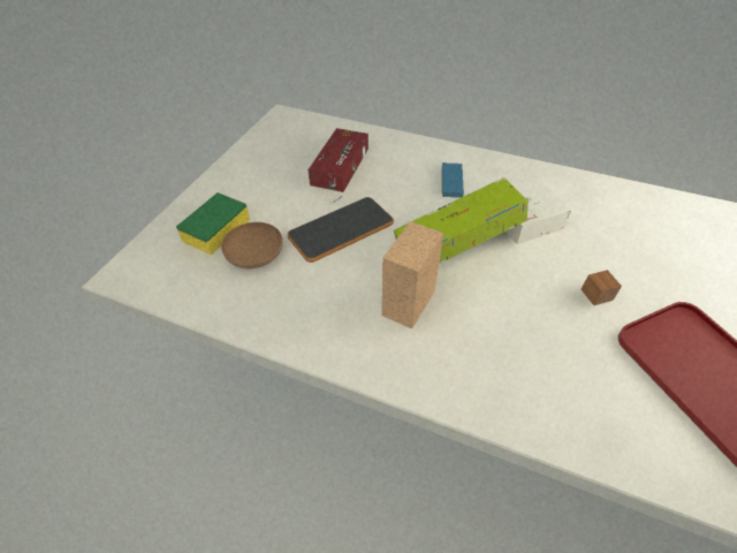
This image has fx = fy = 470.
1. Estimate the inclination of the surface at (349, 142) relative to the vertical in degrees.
90
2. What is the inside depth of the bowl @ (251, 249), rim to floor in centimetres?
1.8
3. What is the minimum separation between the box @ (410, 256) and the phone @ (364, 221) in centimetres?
10.0
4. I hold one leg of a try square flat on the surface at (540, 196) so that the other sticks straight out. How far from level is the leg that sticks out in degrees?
90
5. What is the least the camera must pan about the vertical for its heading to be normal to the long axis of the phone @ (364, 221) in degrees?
34
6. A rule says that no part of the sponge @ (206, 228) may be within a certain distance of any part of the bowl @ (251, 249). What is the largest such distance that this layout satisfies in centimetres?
0.9
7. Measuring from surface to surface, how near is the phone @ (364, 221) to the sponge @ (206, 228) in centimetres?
7.2
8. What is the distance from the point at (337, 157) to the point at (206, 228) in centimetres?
25.0
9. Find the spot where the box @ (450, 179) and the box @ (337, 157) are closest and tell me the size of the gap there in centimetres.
13.9
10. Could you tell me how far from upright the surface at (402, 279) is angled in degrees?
0
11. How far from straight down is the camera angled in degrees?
41
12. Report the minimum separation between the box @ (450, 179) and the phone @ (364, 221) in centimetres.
10.0
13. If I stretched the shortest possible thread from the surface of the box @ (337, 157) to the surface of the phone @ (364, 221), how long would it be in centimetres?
3.6
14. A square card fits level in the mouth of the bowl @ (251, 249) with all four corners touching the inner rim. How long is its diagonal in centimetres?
8.4
